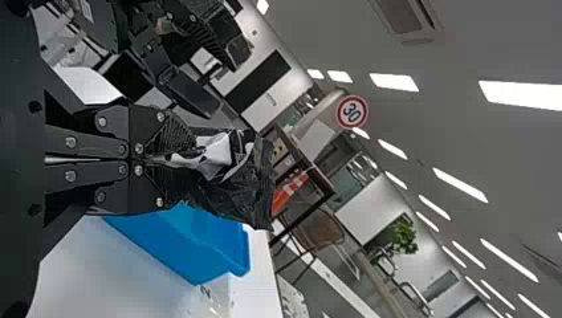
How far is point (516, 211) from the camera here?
151.01 inches

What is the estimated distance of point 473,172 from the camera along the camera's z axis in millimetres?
4068

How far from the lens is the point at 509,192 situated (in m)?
3.67

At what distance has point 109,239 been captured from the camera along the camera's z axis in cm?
34.0

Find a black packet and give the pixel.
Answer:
(248, 192)

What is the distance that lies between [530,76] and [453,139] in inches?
67.82

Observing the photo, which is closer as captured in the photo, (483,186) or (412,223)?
(483,186)

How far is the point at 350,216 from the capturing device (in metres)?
7.38

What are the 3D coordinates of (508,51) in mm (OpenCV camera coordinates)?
(1779, -853, 2271)

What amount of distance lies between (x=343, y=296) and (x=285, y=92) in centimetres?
479.2

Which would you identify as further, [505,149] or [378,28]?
[378,28]

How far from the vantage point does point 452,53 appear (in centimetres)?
278.9

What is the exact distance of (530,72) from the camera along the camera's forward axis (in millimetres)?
2245

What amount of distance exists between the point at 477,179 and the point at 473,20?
8.536ft

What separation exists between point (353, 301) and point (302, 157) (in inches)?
134.12

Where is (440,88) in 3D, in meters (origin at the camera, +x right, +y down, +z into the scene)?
(1.821, -0.818, 3.346)

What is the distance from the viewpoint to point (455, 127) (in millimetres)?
3682

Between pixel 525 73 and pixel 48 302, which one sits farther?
pixel 525 73
